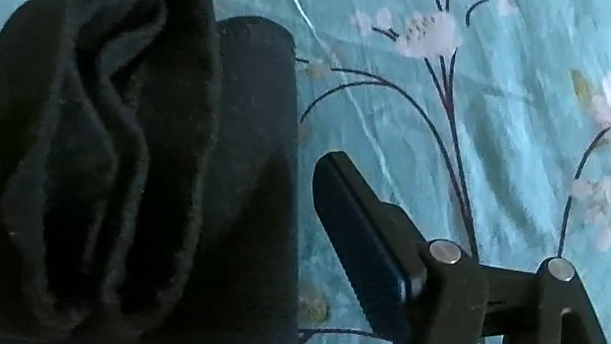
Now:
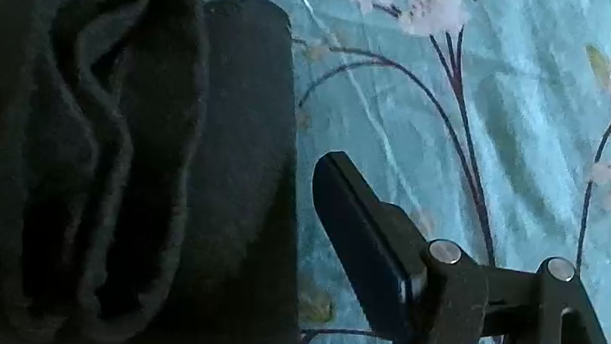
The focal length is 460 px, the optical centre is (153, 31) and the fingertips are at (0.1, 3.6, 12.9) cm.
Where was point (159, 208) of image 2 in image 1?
[174, 213]
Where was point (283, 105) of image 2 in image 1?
[287, 119]
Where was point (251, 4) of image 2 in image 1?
[260, 25]
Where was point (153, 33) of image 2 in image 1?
[168, 51]
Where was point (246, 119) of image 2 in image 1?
[254, 132]
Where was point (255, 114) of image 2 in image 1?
[262, 128]
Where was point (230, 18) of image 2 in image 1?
[239, 38]
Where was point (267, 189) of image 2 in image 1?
[271, 197]
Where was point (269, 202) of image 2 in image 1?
[272, 210]
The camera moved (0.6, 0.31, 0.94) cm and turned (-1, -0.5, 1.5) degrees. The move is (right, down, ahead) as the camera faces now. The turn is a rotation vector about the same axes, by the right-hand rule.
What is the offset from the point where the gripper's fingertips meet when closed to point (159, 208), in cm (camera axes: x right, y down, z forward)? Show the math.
Same point in image 1: (174, 213)
Lens distortion: small
Corrected for the turn = (174, 213) rotated by (1, 0.5, -1.5) degrees = (182, 203)
Parallax in x = 182 - 159 = 23 px
Pixels from centre = 182 - 153 = 29 px
Depth = (focal length × move right - pixels from centre × move ahead) / parallax = (460 × 0.6 - 29 × 0.94) / 23 = (276 - 27.26) / 23 = 248.74 / 23 = 10.8 cm
Right of the camera ≈ 0.2 cm
Down from the camera ≈ 4.4 cm
From the fingertips = (right, down, depth) - fingertips = (0.2, 4.4, 10.8) - (0.1, 3.6, 12.9) = (0.1, 0.8, -2.1) cm
Between the fingers? yes
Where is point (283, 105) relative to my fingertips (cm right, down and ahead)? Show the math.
Same point in image 1: (287, 119)
Lens distortion: too large to triangulate
Depth by eye ≈ 12.7 cm
Right of the camera = (x - centre x) × depth / focal length = (283 - 153) × 12.7 / 460 = 3.6 cm
Down from the camera = (y - centre y) × depth / focal length = (105 - 31) × 12.7 / 460 = 2.0 cm
From the fingertips = (right, down, depth) - fingertips = (3.6, 2.0, 12.7) - (0.1, 3.6, 12.9) = (3.5, -1.6, -0.2) cm
Between the fingers? maybe
